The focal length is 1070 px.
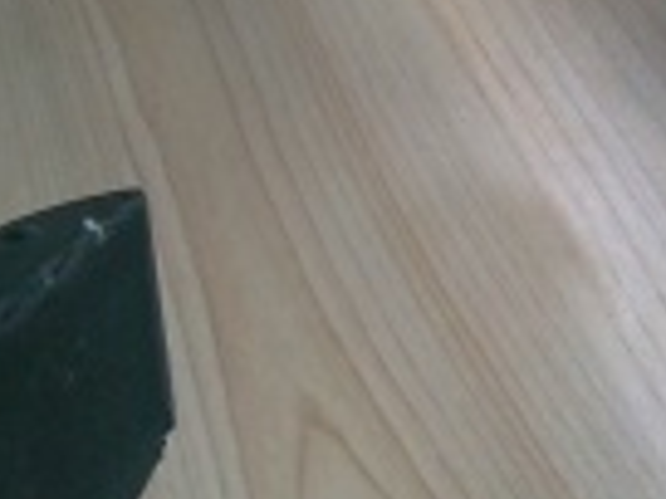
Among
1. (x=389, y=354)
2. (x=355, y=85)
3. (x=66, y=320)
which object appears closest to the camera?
(x=66, y=320)

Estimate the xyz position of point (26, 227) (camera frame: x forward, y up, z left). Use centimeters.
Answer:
(8.7, 0.2, 2.2)

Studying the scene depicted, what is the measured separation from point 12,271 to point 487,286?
0.436ft

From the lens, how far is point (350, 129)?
0.23 m

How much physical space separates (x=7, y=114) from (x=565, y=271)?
12.9 cm

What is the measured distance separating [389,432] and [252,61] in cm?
9.6

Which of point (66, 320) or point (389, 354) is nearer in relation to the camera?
point (66, 320)

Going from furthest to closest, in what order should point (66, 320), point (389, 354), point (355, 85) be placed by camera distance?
point (355, 85) → point (389, 354) → point (66, 320)

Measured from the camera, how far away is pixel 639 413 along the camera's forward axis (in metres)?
0.18

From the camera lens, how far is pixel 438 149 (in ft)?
0.73

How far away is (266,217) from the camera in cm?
22.2

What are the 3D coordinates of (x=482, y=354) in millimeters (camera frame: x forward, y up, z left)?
(195, -19, -28)

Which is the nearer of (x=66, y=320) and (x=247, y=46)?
(x=66, y=320)

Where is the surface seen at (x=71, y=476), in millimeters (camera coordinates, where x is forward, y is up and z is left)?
(80, -15, 17)

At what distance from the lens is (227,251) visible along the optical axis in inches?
8.64

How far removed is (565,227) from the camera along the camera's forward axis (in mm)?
205

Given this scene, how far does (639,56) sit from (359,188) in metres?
0.07

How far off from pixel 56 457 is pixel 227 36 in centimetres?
18.4

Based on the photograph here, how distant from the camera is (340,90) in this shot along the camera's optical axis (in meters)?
0.24

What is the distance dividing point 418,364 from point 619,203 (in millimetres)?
51

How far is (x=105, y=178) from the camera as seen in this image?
0.773 feet

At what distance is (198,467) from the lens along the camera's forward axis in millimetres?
197
